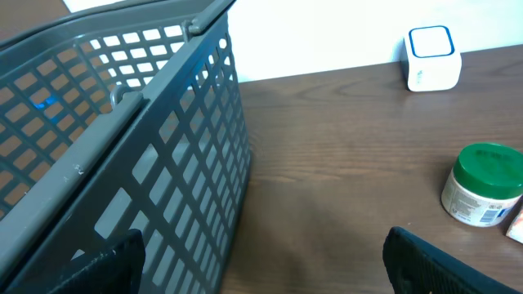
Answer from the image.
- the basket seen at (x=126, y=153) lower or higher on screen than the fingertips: Higher.
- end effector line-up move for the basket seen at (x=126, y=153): Left by 71mm, up by 9mm.
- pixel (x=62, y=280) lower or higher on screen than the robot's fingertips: Lower.
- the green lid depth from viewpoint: 290mm.
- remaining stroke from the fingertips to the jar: 164mm.
